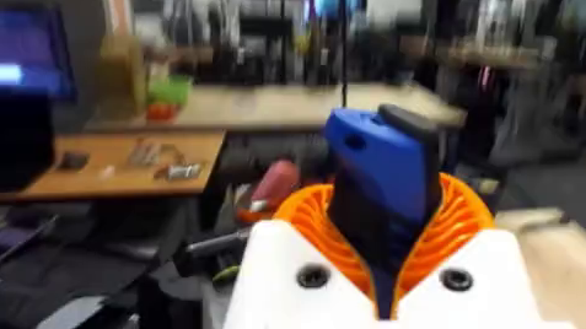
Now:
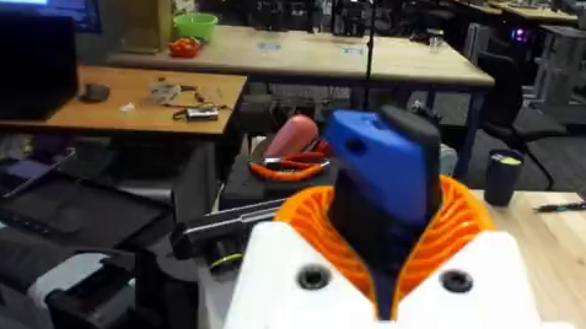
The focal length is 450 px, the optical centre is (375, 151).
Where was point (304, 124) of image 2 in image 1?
[287, 167]
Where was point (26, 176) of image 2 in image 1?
[10, 243]
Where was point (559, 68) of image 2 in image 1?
[527, 100]
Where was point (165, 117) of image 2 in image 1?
[145, 177]
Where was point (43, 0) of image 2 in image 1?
[16, 77]
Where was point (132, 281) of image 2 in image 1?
[133, 316]
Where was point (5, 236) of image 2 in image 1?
[3, 289]
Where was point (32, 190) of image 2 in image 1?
[17, 257]
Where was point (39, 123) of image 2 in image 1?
[17, 195]
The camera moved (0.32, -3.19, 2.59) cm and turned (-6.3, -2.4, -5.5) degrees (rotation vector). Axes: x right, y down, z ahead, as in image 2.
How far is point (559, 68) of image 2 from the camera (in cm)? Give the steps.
In image 1: (527, 100)
Lens distortion: small
With the camera's turn undone = (527, 100) rotated by (6.3, 2.4, 5.5) degrees = (558, 64)
Parallax in y = 64 − 68 = -4 px, too small to triangulate
Depth by eye ≈ 364.1 cm
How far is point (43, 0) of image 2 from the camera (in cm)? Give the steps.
In image 1: (16, 77)
Lens distortion: small
With the camera's turn undone = (16, 77) rotated by (6.3, 2.4, 5.5) degrees = (47, -5)
Parallax in y = -5 − 0 = -5 px, too small to triangulate
Depth by eye ≈ 151.3 cm
